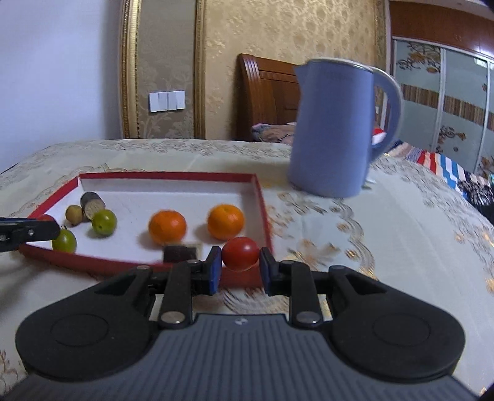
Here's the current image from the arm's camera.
To get the lilac-blue kettle at (333,150) sliding away from the orange fruit at (225,219), which side of it do I hit, left or right, camera view?
Left

If the picture were gradually cropped from its left side, which of the lilac-blue kettle at (333,150) or the orange fruit at (225,219) would survive longer?
The lilac-blue kettle

Which of the orange fruit at (225,219) or the lilac-blue kettle at (333,150) could be photographed in full against the smaller backdrop?
The orange fruit

Would the part of the red-rimmed tray at (134,195) be in the half of this photo touching the neighbouring image if the neighbour went on the left?
Yes

